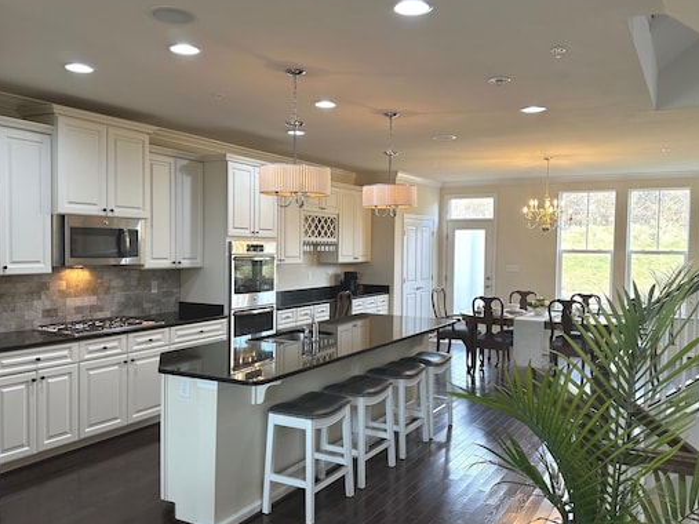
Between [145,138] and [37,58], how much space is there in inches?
63.2

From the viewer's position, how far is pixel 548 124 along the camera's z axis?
514cm

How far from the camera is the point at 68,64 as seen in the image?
3623mm

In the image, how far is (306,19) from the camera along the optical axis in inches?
112

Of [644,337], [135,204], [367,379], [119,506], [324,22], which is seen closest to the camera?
[644,337]

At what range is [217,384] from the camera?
3170 mm

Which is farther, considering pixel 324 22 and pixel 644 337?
pixel 324 22

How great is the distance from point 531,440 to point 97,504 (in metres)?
3.41

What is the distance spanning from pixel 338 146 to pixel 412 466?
3.58 metres

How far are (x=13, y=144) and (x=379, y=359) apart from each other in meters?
3.25

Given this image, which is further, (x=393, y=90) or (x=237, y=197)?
(x=237, y=197)

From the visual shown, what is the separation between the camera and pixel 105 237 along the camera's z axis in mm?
4828

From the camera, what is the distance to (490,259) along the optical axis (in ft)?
32.1

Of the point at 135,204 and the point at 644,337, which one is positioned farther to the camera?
the point at 135,204

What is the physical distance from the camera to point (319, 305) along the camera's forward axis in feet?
24.0

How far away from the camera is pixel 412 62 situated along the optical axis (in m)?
3.46

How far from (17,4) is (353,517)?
10.6 ft

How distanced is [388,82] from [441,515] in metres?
2.78

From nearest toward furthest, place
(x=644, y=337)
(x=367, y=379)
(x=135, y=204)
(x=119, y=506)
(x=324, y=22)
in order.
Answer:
(x=644, y=337) < (x=324, y=22) < (x=119, y=506) < (x=367, y=379) < (x=135, y=204)

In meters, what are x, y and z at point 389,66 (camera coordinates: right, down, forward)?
(0.24, -1.19, 3.55)

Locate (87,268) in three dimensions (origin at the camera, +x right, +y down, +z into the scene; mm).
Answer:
(-2285, 55, 5071)

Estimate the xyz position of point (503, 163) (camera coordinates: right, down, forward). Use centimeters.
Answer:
(203, -129, 764)

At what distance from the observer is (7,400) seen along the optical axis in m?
3.89
